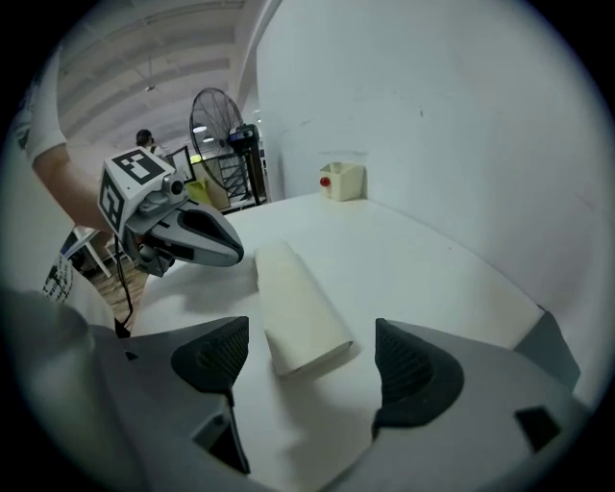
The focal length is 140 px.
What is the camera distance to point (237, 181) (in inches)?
104.95

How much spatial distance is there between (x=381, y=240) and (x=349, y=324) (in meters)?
0.185

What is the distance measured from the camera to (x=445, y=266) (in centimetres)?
20.0

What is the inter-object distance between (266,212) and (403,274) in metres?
0.365

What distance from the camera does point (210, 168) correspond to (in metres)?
2.014

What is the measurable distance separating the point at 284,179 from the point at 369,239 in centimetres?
105.2

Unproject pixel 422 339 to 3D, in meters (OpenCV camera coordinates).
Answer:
(0.048, 0.040, 0.047)

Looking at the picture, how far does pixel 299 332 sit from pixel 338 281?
0.320 ft

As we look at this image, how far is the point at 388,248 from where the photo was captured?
0.818ft

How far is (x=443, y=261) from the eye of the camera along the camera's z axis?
0.686ft

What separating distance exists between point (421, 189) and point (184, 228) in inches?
18.24

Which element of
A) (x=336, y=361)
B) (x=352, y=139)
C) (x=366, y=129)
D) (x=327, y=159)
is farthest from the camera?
(x=327, y=159)

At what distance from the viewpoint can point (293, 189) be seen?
101.9cm

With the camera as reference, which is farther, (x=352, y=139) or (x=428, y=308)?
(x=352, y=139)

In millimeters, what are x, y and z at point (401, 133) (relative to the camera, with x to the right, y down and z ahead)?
(231, -289, 278)

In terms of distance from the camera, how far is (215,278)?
20.6cm

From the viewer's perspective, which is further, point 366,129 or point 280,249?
point 366,129

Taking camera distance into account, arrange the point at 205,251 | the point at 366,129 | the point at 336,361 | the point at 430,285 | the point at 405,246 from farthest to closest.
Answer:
1. the point at 366,129
2. the point at 405,246
3. the point at 430,285
4. the point at 205,251
5. the point at 336,361

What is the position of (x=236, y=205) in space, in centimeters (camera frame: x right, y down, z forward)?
(-141.4, -80.5, 258.4)

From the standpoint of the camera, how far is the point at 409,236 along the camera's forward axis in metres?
0.276

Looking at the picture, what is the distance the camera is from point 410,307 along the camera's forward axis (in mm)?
153

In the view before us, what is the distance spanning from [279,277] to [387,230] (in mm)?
256

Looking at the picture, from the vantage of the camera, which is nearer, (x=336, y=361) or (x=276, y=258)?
(x=336, y=361)
